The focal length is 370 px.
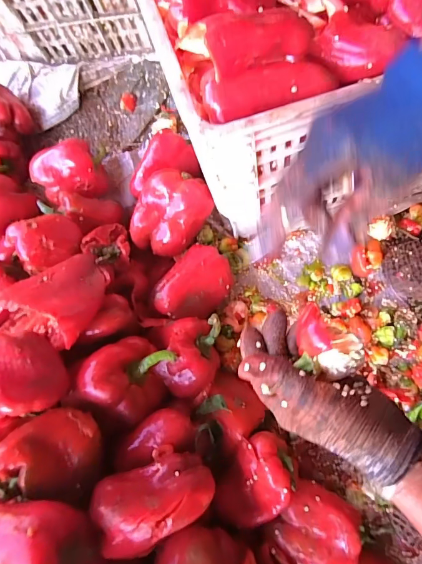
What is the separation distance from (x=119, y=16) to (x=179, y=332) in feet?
1.887

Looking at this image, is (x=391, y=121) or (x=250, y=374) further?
(x=250, y=374)

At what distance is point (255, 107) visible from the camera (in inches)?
13.43

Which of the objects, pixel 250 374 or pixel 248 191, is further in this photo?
pixel 248 191

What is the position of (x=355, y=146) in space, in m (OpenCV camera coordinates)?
(0.089, -0.082, 0.211)

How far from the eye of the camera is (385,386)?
19.48 inches

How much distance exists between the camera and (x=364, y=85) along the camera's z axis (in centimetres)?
30.8

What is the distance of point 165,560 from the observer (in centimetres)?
40.4

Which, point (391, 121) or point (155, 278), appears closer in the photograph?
point (391, 121)

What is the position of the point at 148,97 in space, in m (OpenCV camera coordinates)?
(-0.104, -0.344, 0.703)

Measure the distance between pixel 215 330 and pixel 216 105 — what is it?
0.885 ft

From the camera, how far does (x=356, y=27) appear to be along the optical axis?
0.334m

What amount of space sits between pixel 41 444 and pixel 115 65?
0.664 m

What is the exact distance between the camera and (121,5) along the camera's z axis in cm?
65.1

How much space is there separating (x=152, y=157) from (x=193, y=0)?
240 mm

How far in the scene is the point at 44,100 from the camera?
27.91 inches

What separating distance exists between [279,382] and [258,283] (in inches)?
11.91

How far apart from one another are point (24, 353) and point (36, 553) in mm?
168

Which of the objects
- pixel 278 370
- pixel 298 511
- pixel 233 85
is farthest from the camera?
pixel 298 511

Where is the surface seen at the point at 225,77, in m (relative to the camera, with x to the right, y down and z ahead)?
(0.017, -0.178, 0.318)

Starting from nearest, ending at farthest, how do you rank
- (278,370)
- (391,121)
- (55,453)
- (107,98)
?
(391,121), (278,370), (55,453), (107,98)

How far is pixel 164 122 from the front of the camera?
65.2 centimetres

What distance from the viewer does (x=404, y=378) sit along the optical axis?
19.44 inches
